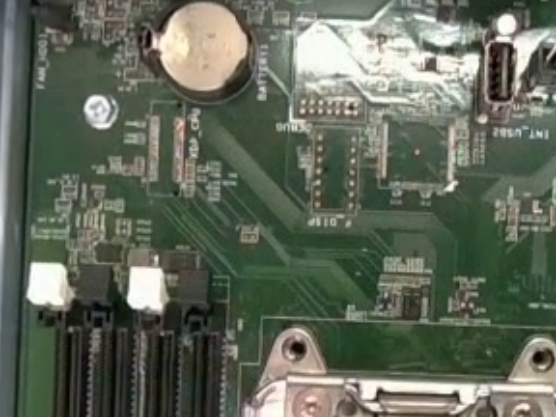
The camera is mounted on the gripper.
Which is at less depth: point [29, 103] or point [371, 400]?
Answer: point [371, 400]
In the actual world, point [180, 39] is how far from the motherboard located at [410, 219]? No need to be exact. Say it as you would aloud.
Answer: six centimetres
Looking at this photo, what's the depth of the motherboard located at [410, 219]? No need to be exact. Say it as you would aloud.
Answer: seventeen centimetres
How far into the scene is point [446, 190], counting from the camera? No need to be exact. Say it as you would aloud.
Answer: seventeen centimetres
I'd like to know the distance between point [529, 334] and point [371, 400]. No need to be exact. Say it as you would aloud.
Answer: four centimetres
